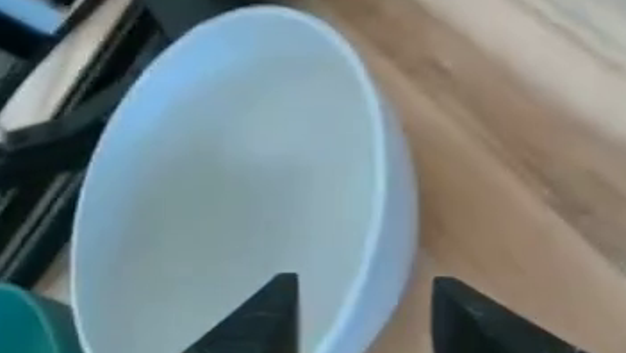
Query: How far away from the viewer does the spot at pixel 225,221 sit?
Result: 251 millimetres.
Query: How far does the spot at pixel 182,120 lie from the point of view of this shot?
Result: 240 millimetres.
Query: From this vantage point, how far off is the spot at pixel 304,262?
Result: 232 millimetres.
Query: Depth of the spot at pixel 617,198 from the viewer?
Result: 175 millimetres.
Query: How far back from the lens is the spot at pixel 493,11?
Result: 217 millimetres.
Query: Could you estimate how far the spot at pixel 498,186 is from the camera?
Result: 198 millimetres.
